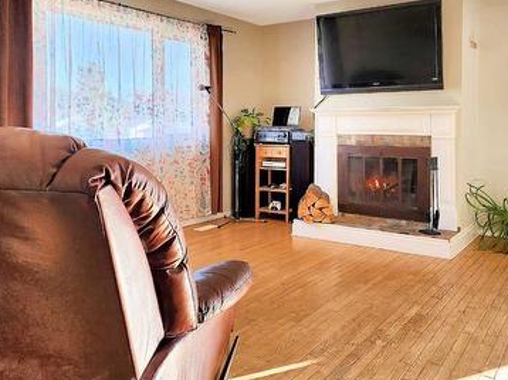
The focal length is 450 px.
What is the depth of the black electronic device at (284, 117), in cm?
566.0
